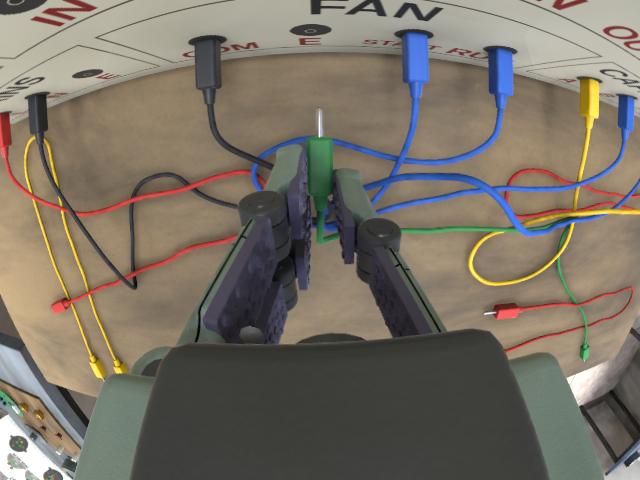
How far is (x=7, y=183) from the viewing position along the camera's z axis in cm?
20.1

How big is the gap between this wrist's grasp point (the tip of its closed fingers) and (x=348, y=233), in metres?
0.032

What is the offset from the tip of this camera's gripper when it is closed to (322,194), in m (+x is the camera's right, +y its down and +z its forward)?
(0.000, -0.006, 0.009)

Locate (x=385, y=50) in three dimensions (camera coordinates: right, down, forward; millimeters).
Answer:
(43, -125, 168)

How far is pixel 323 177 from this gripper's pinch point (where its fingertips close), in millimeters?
14

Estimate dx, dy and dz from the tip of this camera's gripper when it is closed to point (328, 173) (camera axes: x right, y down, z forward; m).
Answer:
(0.003, -0.015, 0.005)

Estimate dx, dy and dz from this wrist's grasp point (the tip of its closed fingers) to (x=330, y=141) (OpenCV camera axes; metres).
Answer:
(0.004, -0.029, 0.000)

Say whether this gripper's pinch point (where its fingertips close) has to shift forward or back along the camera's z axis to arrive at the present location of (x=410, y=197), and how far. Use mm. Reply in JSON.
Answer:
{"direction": "forward", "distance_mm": 88}

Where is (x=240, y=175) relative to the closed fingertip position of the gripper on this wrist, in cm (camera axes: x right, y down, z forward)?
(-5.9, -3.1, 8.0)

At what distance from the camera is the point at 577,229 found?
23.2 cm

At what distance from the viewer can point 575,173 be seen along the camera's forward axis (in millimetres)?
210

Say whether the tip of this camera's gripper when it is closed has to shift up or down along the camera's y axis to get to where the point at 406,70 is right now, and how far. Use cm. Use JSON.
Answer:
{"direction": "up", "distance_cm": 7.2}

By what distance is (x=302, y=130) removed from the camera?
201 mm

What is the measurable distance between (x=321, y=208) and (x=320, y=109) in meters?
0.048

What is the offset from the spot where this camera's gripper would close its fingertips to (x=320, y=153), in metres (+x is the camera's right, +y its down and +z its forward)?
(-0.001, -0.024, 0.002)

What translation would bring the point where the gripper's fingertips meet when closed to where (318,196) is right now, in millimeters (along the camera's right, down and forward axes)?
(-1, -5, 12)

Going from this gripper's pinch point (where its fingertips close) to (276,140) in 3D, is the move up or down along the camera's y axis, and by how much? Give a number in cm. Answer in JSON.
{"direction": "up", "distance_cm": 5.4}

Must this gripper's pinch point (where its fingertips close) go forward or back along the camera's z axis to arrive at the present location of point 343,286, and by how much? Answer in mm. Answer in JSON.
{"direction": "forward", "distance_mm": 116}
